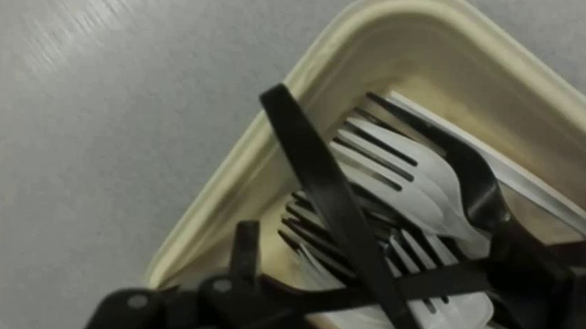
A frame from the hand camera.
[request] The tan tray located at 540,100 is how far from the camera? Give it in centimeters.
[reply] ~13.6 centimeters
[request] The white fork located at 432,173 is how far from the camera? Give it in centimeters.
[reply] ~17.3 centimeters
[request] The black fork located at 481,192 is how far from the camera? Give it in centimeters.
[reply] ~17.5 centimeters
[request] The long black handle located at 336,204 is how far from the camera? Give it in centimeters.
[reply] ~14.3 centimeters
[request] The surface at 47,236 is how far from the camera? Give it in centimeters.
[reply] ~24.8 centimeters
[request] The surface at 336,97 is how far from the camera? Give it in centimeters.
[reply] ~16.4 centimeters
